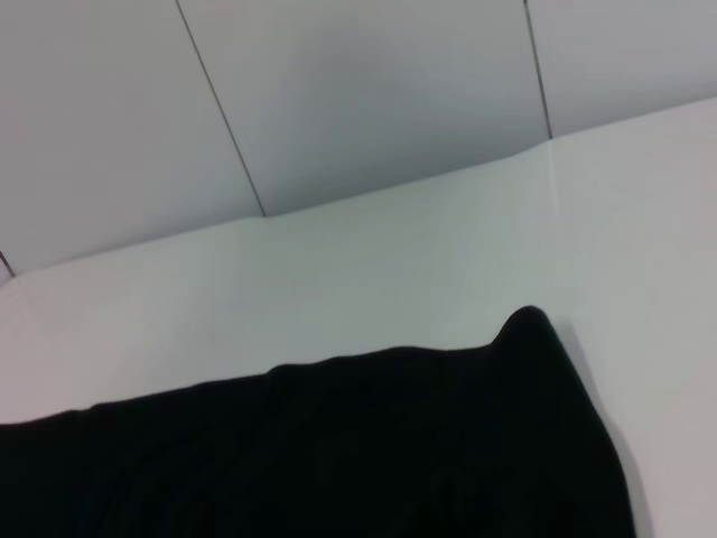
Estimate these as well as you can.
Prompt: Give me the range from the camera to the black shirt at [336, 448]. Round it. Reply in plain English.
Response: I'd estimate 0.44 m.

Prompt: Give me the depth of the point at [262, 185]. Round it. Reply in plain English.
Response: Somewhere near 0.89 m.

Prompt: What's the depth to the pale panelled wall at [336, 101]? Round it. Reply in plain English.
Response: I'd estimate 0.82 m.

Prompt: Need depth of the point at [589, 290] from the camera. Round it. Reply in plain English.
Response: About 0.52 m from the camera.

Prompt: farther from camera: the point at [130, 169] than the point at [466, 464]? Reply YES or NO.
Response: YES.

